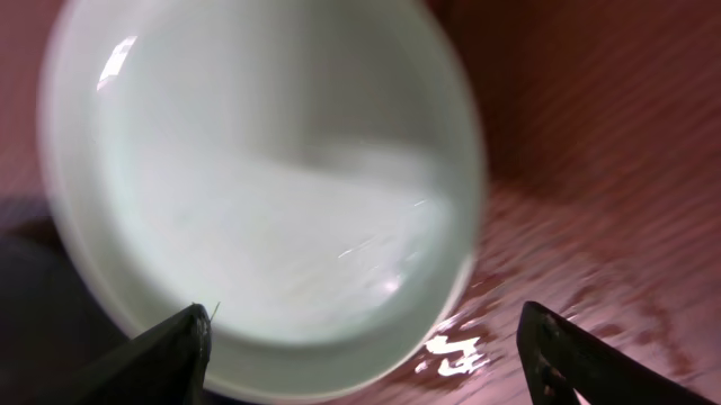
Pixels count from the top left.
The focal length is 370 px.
**With depth held fixed, what translation aligns the gripper with the top plate at column 264, row 168?**
40 mm to the left and 19 mm up, roughly.

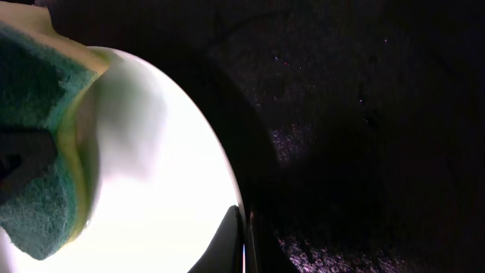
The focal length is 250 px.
**With depth held fixed, what translation aligns the gripper with the sponge at column 51, row 69?**
72 mm to the left and 55 mm up, roughly.

